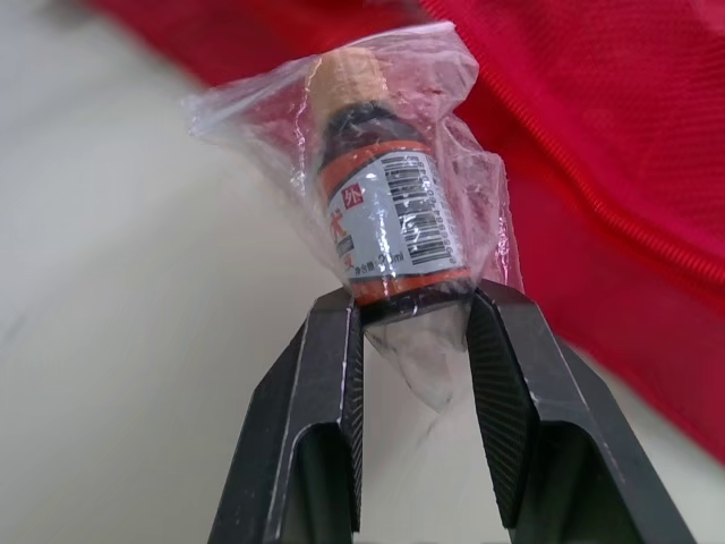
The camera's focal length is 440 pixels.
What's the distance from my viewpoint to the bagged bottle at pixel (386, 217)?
It's 3.3 in away.

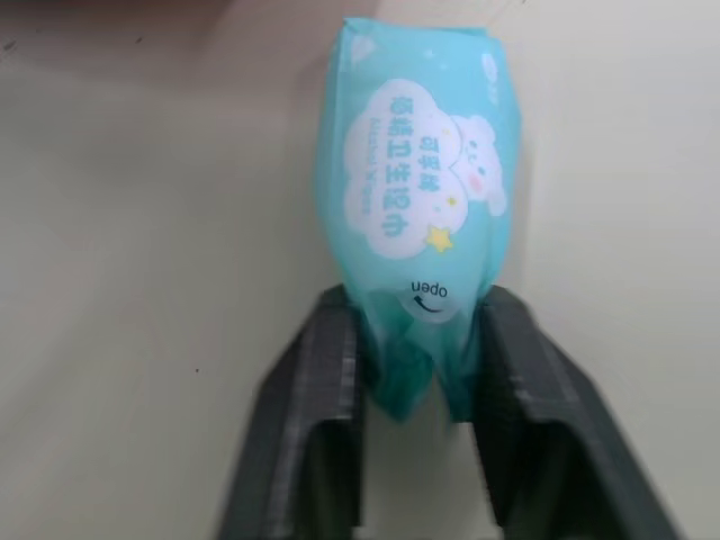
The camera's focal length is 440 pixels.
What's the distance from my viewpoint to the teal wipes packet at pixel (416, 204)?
It's 3.2 in away.

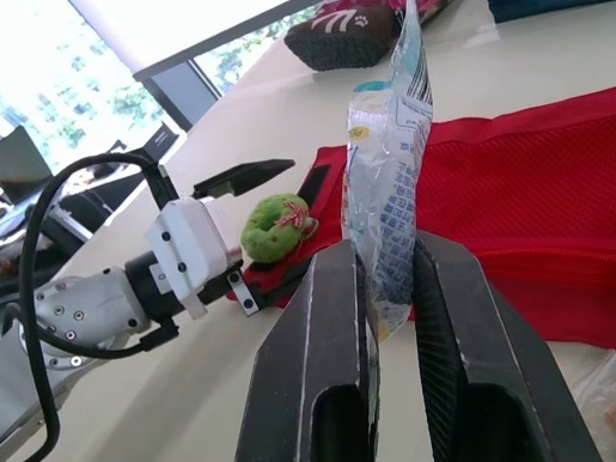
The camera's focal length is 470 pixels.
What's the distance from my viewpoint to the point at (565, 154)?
It's 10.9 in away.

